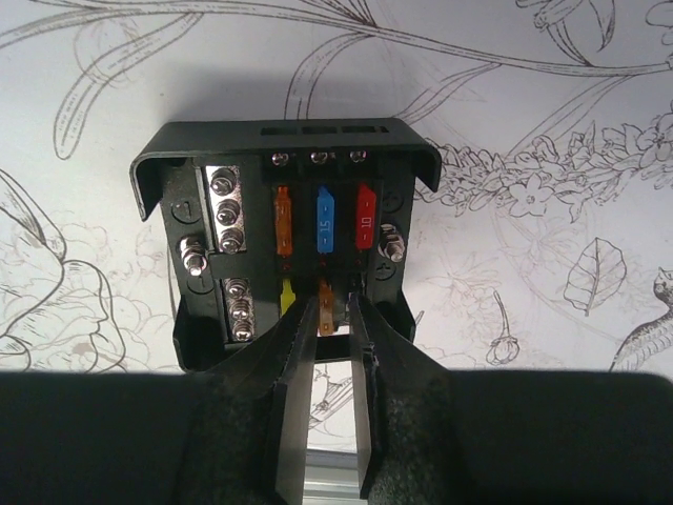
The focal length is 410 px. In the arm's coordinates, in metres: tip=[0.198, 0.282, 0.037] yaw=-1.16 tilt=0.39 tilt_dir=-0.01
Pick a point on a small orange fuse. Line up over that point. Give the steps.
Small orange fuse: at (284, 204)
Where the gripper would land: (324, 304)
Error right in the image: about -0.012 m
Error up in the image: about 0.041 m
Image right, in the arm's axes = (cos(yaw), sin(yaw)) = (cos(-1.16), sin(-1.16)) = (0.399, -0.917)
Image up, in the arm's axes = (-sin(yaw), cos(yaw)) = (0.917, 0.399)
Move = error right * image right + error up * image up = -0.012 * (0.399, -0.917) + 0.041 * (0.917, 0.399) = (0.033, 0.027) m
New position = tip + move = (0.198, 0.282) + (0.033, 0.027) = (0.231, 0.309) m
Distance to move = sqrt(0.033^2 + 0.027^2) = 0.043 m
Lined up to begin with (within 0.02 m)? 0.043 >= 0.02, so no
